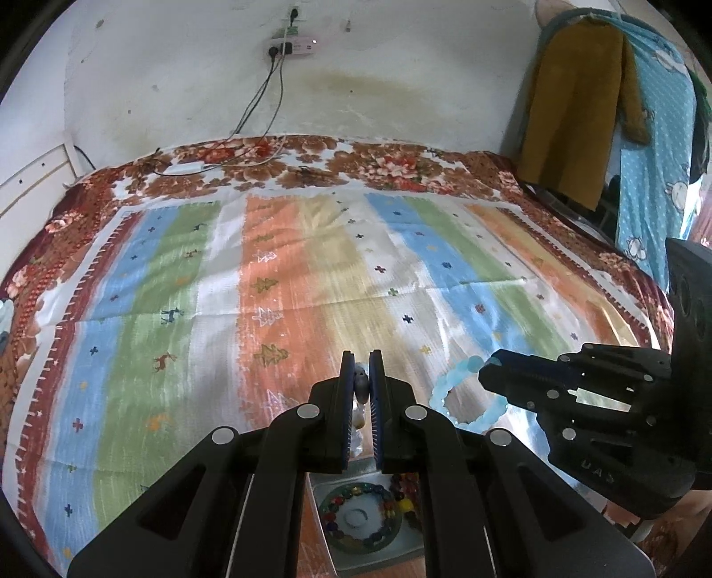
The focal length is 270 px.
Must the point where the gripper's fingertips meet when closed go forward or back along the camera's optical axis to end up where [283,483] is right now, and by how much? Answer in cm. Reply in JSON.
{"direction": "back", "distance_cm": 8.1}

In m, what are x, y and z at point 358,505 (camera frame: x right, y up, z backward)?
(-0.002, -0.185, -0.186)

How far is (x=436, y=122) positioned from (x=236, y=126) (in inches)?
32.41

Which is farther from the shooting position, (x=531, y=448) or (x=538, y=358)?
(x=531, y=448)

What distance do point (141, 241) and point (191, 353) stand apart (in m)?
0.349

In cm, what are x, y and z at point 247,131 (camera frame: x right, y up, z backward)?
(-42.0, 59.8, -81.9)

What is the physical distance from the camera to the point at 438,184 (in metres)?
0.907

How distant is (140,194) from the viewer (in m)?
0.572

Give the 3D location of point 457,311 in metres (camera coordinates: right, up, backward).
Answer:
(0.150, -0.029, -0.409)

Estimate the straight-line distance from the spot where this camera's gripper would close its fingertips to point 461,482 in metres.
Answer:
0.085

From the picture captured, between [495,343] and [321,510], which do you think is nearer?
[321,510]

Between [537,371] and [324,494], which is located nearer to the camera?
[537,371]

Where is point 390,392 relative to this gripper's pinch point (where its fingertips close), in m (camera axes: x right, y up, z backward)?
(0.010, 0.001, 0.041)

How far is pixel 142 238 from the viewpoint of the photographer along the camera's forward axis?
0.435m

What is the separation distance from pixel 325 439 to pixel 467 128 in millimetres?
1368

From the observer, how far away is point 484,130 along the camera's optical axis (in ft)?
3.493

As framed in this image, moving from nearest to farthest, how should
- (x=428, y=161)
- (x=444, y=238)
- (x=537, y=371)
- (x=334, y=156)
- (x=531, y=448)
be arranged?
(x=537, y=371)
(x=531, y=448)
(x=444, y=238)
(x=334, y=156)
(x=428, y=161)

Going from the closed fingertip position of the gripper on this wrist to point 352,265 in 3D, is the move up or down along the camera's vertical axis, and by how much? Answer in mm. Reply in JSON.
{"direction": "up", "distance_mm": 82}

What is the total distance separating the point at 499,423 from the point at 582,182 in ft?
3.422

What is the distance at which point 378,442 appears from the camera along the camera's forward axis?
2.80 inches

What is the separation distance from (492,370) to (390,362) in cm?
19.2

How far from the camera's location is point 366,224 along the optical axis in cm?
57.6

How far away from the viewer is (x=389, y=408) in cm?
8.1

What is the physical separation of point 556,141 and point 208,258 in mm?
1352

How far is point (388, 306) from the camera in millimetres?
394

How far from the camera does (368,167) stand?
85.9 cm

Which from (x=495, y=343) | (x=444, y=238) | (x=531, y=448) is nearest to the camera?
(x=531, y=448)
